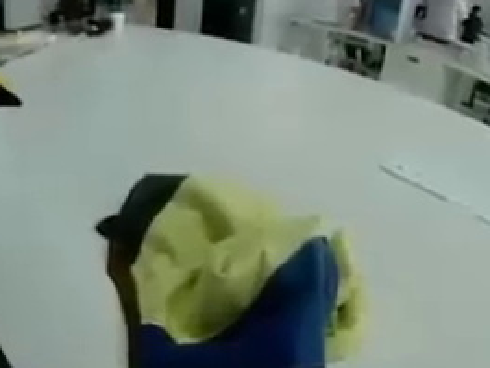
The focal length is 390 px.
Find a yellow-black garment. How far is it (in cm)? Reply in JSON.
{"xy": [237, 289], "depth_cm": 29.0}
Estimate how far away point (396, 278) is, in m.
0.40
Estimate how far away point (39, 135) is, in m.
0.59
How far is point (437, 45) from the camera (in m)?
2.54
